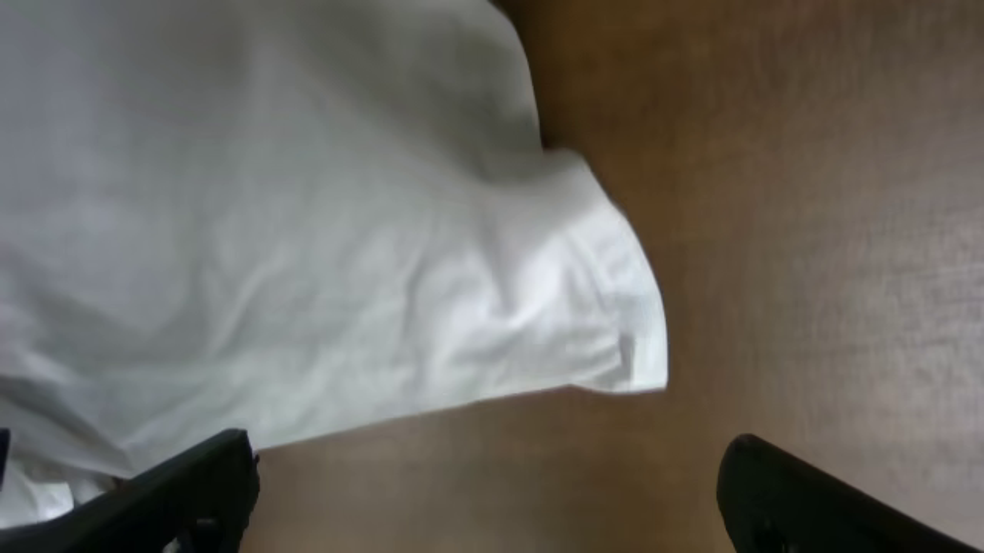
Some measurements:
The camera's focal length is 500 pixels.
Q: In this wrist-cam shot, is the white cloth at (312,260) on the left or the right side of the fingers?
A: Left.
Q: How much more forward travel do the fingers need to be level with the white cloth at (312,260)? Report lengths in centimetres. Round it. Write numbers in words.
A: Twelve centimetres.
